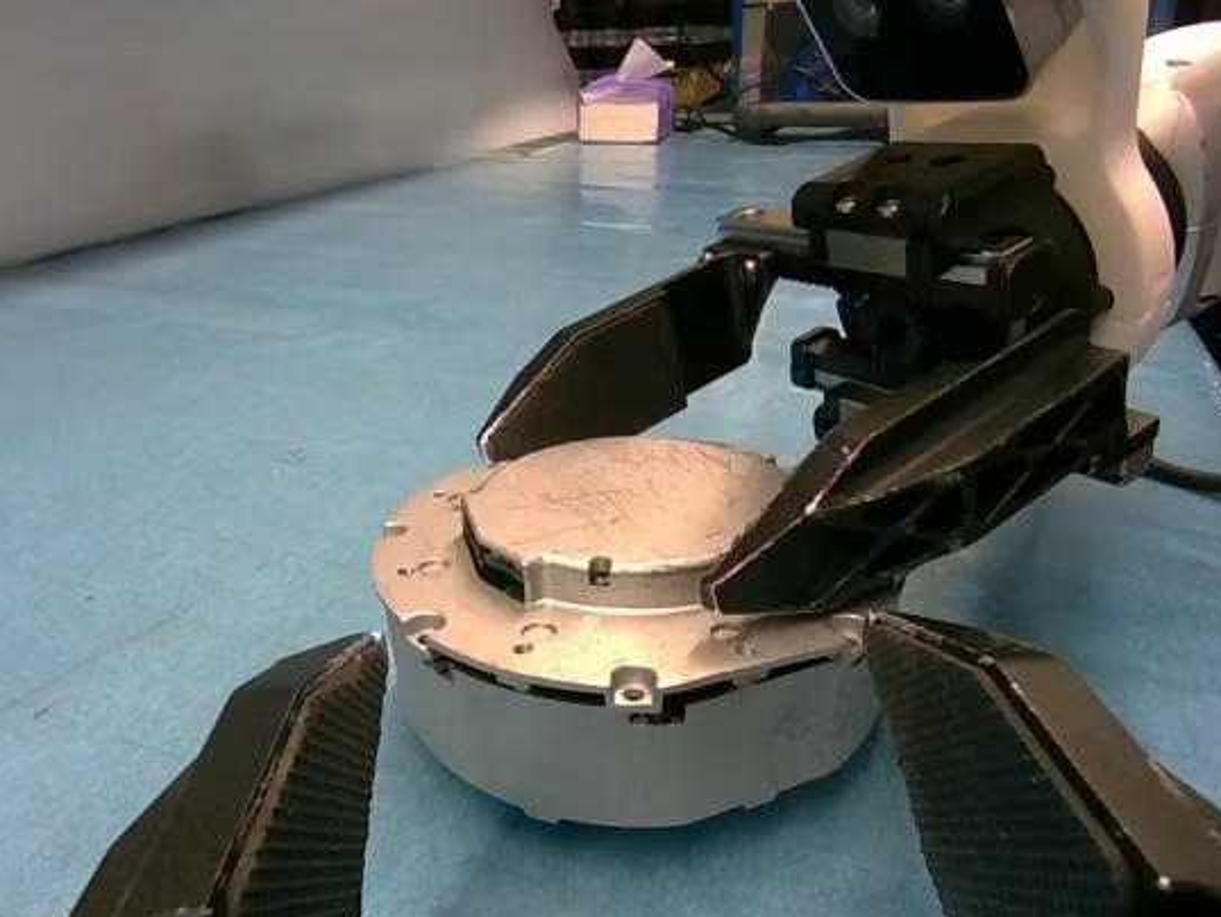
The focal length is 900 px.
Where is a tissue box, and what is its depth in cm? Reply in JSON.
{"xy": [627, 107], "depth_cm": 98.4}
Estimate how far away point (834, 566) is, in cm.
13.1
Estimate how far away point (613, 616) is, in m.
0.137
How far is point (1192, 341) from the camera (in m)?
0.374
